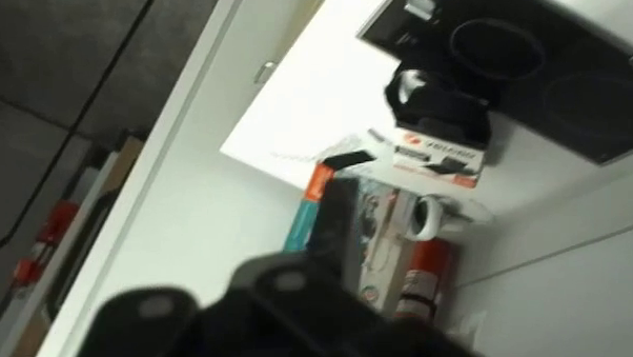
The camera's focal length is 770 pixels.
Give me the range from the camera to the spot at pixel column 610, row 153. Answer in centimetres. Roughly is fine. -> It's roughly 132 centimetres from the lens.
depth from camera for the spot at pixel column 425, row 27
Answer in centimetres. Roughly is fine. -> 116 centimetres, roughly.
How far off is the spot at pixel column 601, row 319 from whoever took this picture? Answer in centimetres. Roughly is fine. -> It's 127 centimetres away.
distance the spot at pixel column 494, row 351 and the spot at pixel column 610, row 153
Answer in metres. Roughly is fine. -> I'd say 0.48 metres.
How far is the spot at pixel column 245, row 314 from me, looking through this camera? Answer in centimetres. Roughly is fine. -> I'd estimate 12 centimetres.
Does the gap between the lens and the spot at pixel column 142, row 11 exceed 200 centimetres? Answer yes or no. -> Yes
